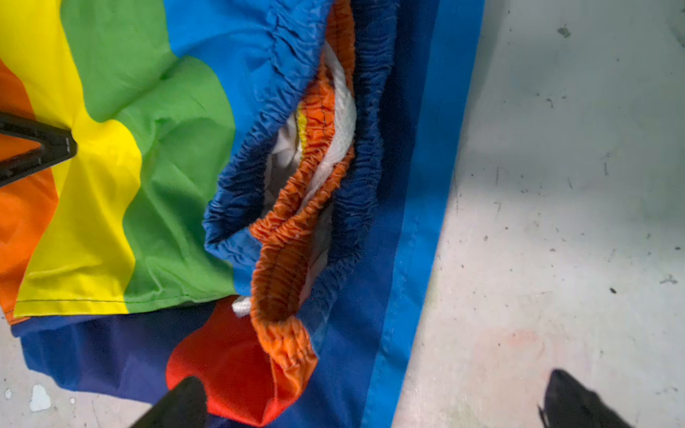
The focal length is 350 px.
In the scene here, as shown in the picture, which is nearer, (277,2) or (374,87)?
(277,2)

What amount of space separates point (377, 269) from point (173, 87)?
0.122 m

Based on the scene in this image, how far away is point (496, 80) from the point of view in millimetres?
152

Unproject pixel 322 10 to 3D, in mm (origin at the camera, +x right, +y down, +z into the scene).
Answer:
(-6, -63, 111)

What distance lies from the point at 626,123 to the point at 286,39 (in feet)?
0.461

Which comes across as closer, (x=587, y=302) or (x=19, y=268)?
(x=587, y=302)

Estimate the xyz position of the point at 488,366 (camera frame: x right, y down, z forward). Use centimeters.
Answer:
(6.8, 6.5, 16.1)

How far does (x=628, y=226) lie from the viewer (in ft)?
0.453

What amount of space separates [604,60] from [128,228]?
23.5 centimetres

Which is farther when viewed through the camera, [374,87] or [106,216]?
[106,216]

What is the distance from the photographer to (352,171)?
0.150 metres

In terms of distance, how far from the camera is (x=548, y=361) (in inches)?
5.98

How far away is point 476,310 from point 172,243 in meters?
0.146

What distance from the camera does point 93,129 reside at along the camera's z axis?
18.9 centimetres

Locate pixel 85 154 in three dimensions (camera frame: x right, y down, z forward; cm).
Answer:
(-13.8, -3.1, 19.8)

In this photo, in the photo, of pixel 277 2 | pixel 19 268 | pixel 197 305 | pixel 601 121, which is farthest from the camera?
pixel 19 268

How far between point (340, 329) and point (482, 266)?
0.247ft

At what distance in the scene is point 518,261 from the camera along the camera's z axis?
154 millimetres

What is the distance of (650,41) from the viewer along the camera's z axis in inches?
5.13

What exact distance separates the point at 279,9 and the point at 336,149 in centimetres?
5.0

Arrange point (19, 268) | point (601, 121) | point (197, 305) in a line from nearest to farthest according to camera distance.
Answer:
point (601, 121) < point (197, 305) < point (19, 268)

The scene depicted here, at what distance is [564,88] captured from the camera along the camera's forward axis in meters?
0.142

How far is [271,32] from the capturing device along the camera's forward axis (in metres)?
0.125
